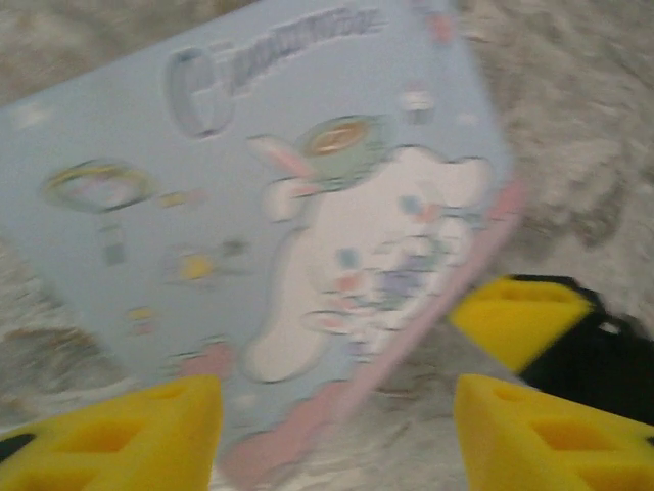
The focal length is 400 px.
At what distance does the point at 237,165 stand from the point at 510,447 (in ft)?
0.316

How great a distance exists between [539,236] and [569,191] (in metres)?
0.064

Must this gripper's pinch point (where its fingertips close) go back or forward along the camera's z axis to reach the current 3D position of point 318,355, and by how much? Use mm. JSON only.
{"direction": "forward", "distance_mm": 42}

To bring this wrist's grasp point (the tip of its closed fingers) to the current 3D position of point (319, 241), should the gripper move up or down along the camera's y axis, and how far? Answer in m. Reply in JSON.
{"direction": "up", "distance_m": 0.036}

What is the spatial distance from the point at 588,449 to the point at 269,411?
8.7cm

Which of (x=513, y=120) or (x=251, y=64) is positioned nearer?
(x=251, y=64)

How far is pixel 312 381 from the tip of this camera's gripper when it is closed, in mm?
43

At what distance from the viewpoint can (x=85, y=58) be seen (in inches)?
6.28

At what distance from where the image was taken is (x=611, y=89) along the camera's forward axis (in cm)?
39.9

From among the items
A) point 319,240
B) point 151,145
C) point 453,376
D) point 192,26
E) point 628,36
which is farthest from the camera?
point 628,36

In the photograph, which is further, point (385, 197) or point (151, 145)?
point (385, 197)

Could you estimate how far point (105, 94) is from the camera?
100mm

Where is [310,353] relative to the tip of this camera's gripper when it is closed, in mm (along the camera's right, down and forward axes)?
(-7, 1, 41)

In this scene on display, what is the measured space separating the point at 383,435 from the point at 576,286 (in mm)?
141

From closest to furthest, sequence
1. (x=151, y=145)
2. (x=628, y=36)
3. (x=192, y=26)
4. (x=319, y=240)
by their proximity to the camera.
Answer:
(x=151, y=145), (x=319, y=240), (x=192, y=26), (x=628, y=36)

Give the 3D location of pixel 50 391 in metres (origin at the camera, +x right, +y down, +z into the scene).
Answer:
(-0.108, 0.057, 0.156)

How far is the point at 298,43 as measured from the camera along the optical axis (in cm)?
12.8

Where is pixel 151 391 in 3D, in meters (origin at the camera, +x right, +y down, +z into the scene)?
(-0.035, 0.030, 0.081)

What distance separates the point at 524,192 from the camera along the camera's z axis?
323mm

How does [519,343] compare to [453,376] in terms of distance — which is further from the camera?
[453,376]

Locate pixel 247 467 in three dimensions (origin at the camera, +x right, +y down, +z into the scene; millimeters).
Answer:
(-24, 68, 122)

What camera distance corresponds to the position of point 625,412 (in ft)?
0.482

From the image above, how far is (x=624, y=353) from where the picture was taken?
0.162m

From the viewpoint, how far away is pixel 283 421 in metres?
0.129

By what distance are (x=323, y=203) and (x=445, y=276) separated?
0.066 meters

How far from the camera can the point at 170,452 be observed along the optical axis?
0.067 metres
